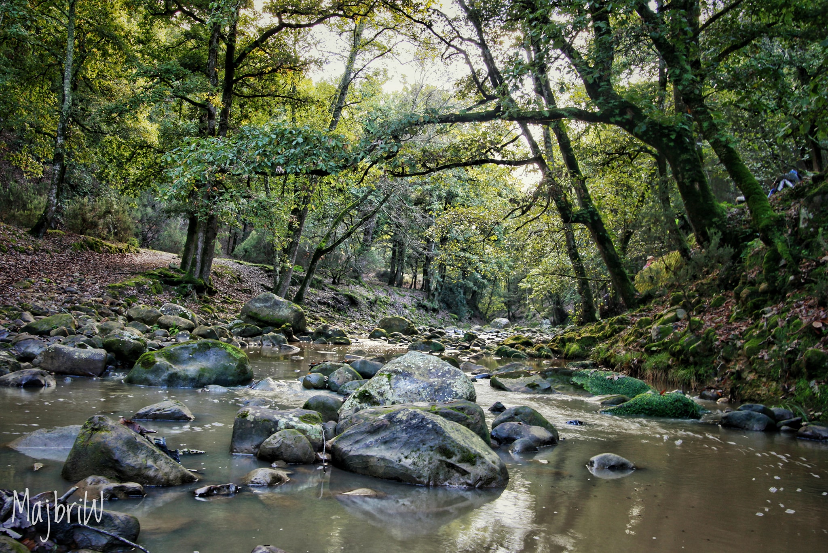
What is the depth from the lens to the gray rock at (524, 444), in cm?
468.4
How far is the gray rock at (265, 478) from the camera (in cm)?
338.9
